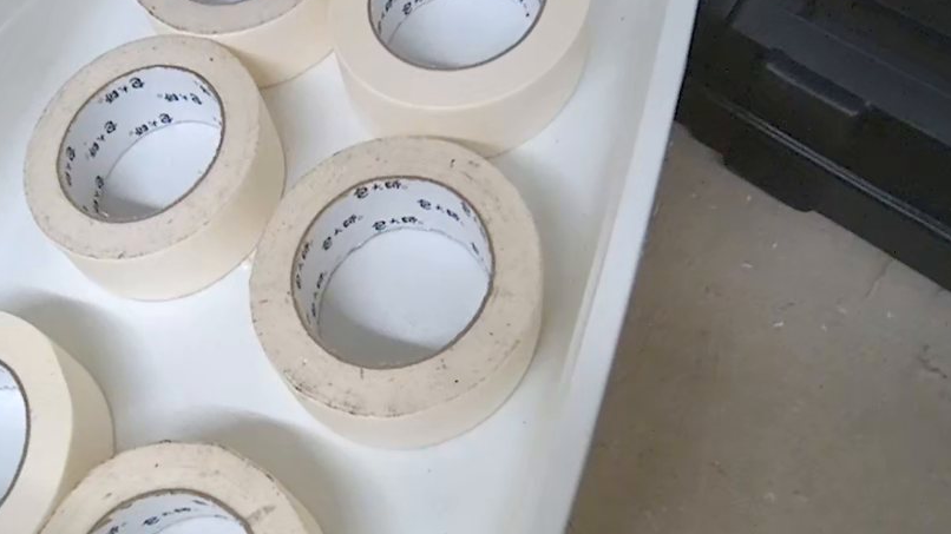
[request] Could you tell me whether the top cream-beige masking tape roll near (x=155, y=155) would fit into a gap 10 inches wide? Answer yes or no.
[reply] yes
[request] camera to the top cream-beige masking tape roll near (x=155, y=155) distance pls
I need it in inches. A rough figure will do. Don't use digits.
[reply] sixteen inches
